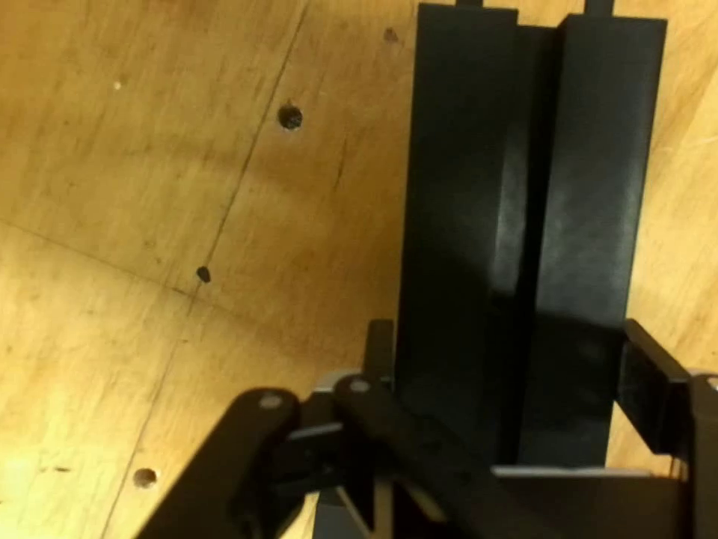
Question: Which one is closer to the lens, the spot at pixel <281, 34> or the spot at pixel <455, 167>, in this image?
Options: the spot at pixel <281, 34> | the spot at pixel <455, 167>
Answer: the spot at pixel <455, 167>

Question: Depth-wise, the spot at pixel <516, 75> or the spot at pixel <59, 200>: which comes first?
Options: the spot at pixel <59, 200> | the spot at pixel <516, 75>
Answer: the spot at pixel <516, 75>

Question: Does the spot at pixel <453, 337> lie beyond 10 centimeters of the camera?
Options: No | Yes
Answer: Yes

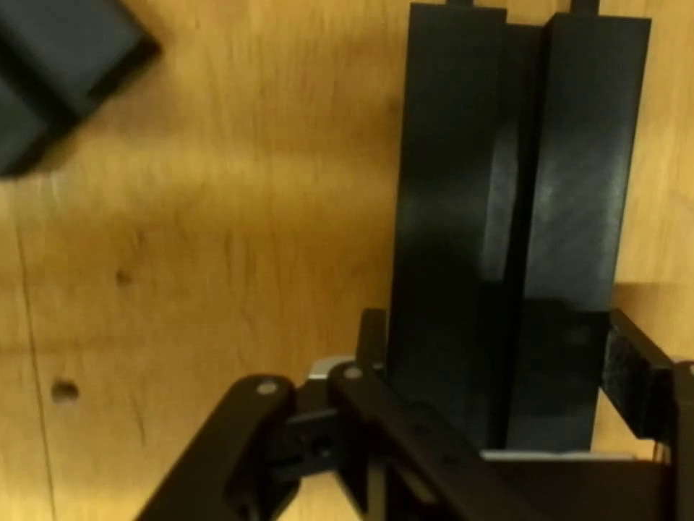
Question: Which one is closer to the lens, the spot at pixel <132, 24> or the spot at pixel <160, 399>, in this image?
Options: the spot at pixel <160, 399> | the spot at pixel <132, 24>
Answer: the spot at pixel <132, 24>

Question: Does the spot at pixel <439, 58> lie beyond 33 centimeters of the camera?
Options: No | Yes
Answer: No

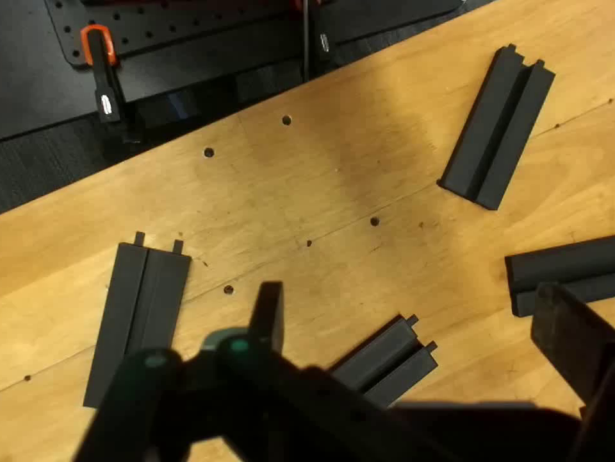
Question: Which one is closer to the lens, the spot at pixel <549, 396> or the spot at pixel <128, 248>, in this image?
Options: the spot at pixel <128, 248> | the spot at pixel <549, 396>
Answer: the spot at pixel <128, 248>

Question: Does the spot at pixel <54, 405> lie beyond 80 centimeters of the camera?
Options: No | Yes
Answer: No

